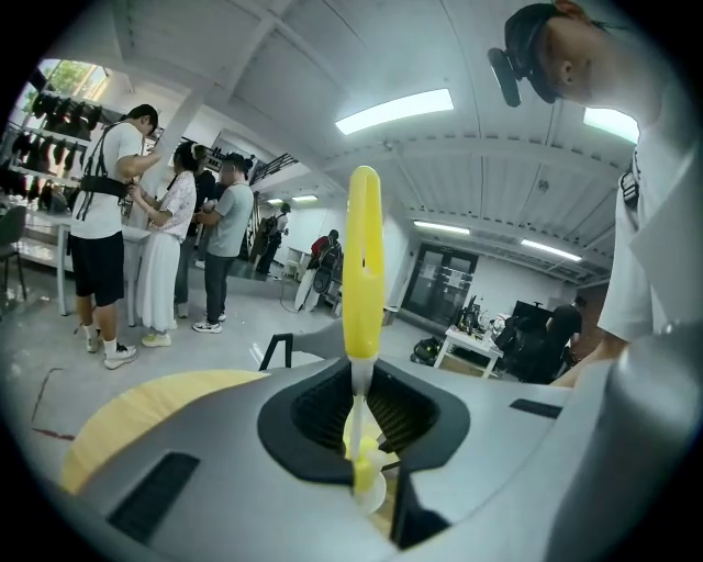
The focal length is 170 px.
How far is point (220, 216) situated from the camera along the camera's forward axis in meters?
1.06

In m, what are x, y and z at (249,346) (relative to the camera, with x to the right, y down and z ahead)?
(-1.055, 0.703, 1.449)

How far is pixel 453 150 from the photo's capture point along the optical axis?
146.6 cm

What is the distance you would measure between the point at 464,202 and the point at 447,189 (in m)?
0.48

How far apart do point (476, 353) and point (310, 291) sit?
273.3cm

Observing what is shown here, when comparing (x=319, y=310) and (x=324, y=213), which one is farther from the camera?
(x=324, y=213)

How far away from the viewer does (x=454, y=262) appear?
170.99 inches

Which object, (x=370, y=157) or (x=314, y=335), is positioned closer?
(x=314, y=335)

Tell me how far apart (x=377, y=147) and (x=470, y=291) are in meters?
4.22

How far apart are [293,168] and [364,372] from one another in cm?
464.7

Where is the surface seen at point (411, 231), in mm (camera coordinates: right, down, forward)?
(1594, -1288, 4384)

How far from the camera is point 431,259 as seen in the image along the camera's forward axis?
470.4 cm

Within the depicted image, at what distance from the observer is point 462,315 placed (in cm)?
220.7

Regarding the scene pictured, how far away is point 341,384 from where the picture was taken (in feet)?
0.27

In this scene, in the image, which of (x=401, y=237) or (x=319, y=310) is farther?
(x=401, y=237)

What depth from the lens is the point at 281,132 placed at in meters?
2.09

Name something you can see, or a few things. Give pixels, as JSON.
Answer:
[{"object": "thin stem", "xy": [357, 401]}]

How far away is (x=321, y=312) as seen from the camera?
3217mm
